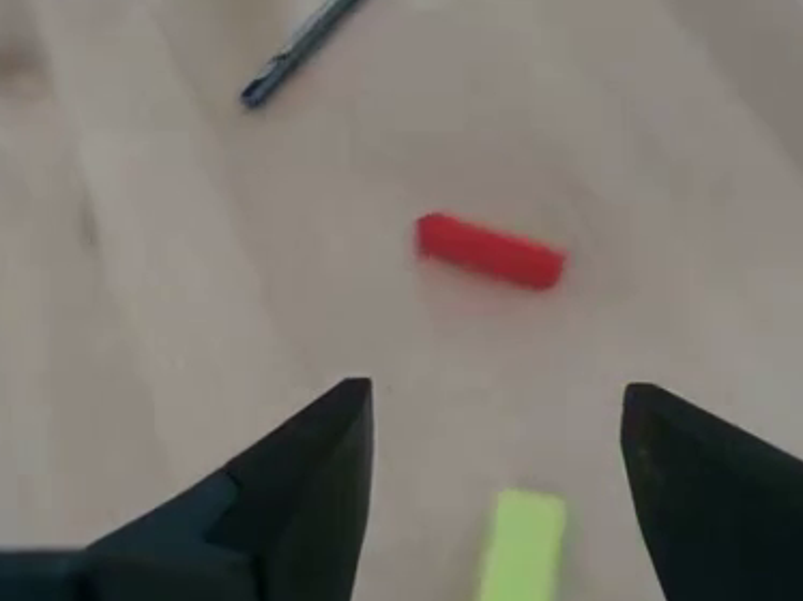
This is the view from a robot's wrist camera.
<question>I need the offset from my fingertips to the yellow eraser near [514, 582] along my own left/right, up/down and forward/back axes. No need to be exact. Write numbers in words.</question>
<answer>Right by one centimetre, down by eight centimetres, forward by six centimetres</answer>
